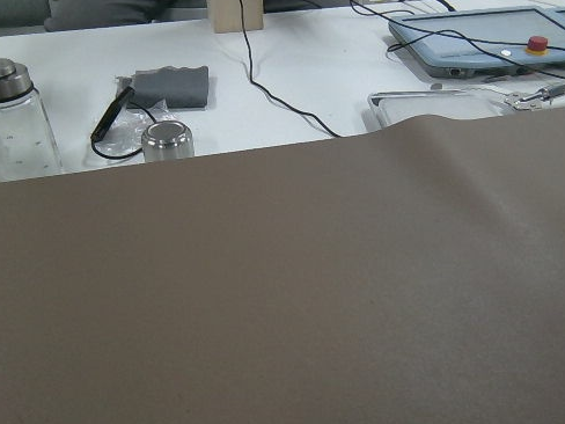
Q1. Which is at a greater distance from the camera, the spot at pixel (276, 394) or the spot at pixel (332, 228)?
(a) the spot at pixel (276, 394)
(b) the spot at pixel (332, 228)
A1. b

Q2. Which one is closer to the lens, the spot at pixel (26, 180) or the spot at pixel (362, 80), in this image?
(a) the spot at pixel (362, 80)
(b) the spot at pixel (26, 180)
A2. b

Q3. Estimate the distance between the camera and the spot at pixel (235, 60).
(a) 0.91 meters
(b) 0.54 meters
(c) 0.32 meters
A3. a

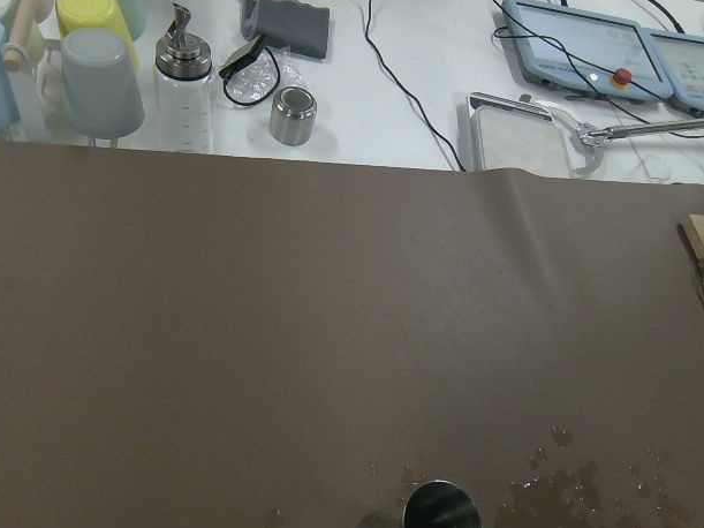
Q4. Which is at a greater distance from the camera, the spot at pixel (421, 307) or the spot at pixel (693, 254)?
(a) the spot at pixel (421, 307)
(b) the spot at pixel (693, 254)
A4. b

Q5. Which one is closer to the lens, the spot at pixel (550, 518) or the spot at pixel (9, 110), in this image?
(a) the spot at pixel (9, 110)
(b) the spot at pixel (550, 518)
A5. b

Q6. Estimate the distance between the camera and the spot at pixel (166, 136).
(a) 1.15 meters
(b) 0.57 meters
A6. b

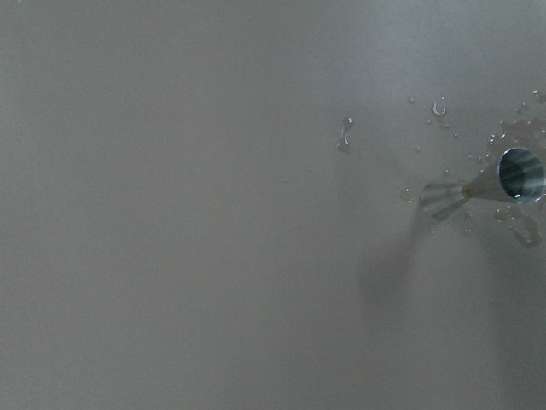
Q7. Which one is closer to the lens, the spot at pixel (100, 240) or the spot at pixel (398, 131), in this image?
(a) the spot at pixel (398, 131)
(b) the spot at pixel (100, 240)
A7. b

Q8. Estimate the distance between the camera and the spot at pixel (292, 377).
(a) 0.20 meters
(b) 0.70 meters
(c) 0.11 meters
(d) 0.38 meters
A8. d

